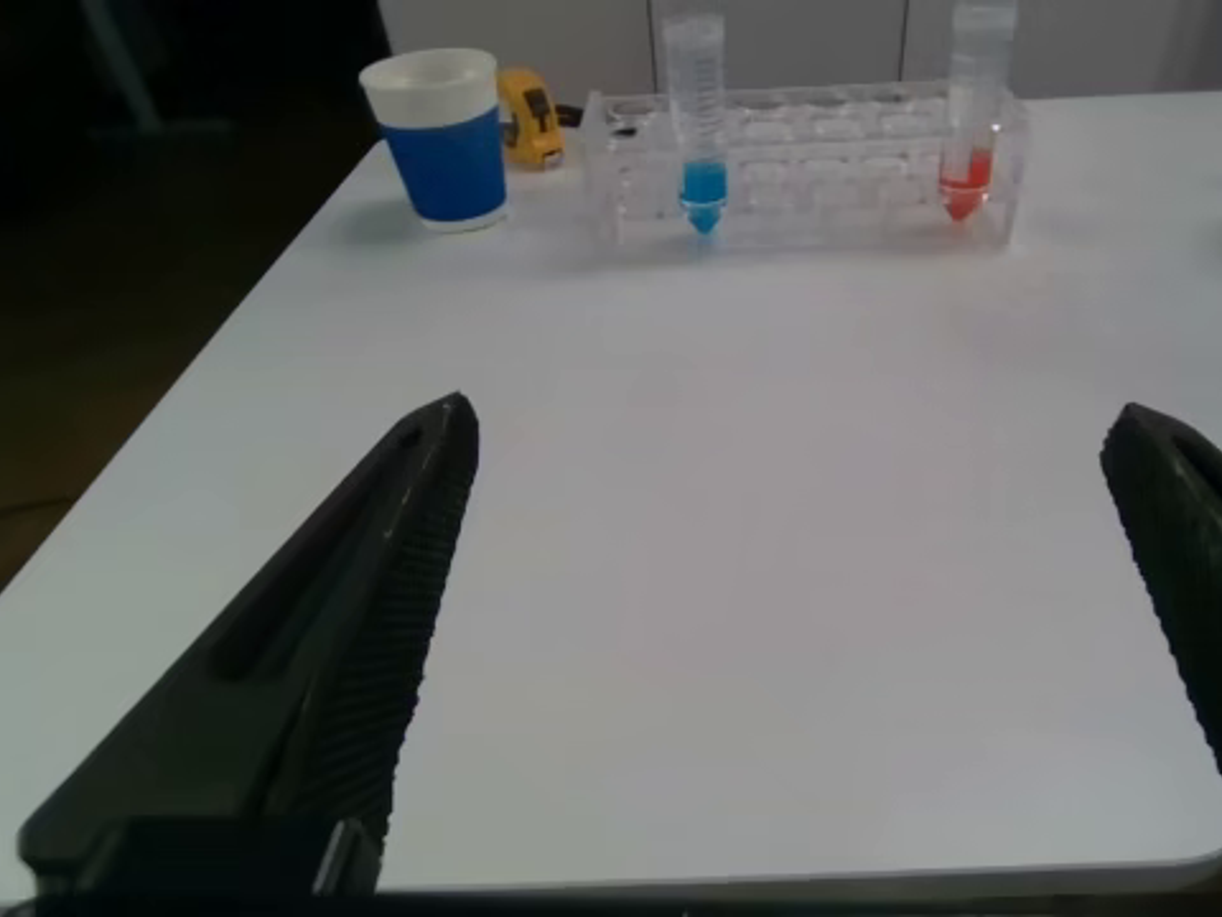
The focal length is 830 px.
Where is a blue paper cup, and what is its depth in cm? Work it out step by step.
Pixel: (431, 87)
Edge pixels: (426, 52), (440, 230)
Span in the image = √((440 - 426)² + (230 - 52)²) = 179 px
Actual span ≈ 10.6 cm
Distance from the camera = focal length · actual span / span in the image = 830 · 10.6 / 179 = 49.2 cm
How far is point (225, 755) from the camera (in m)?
0.066
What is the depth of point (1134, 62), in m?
1.066
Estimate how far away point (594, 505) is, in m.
0.326
